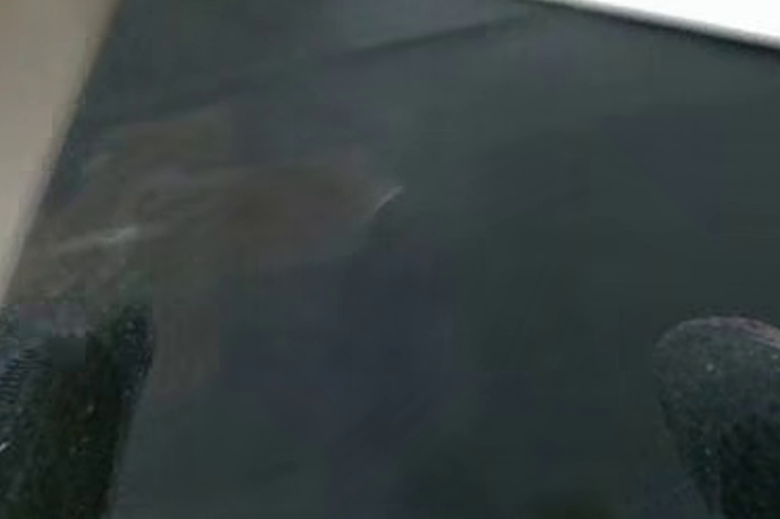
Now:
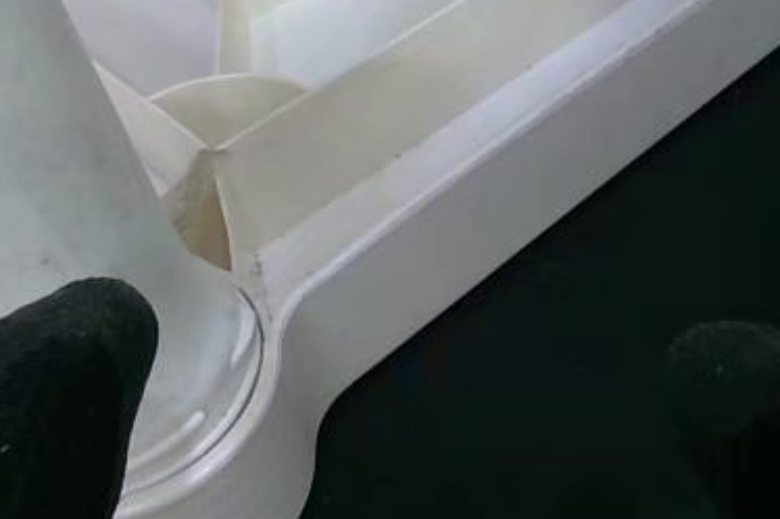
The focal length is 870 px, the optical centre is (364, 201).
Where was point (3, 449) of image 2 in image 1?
on the gripper
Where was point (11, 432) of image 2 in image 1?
on the gripper
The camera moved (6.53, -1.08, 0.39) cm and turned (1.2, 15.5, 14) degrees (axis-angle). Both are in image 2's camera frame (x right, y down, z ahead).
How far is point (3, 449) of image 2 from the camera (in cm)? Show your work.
In image 1: it moves with the camera, so can't triangulate
Depth by eye ≈ 6.7 cm
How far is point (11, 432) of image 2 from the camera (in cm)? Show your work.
In image 1: it moves with the camera, so can't triangulate
Depth by eye ≈ 6.9 cm
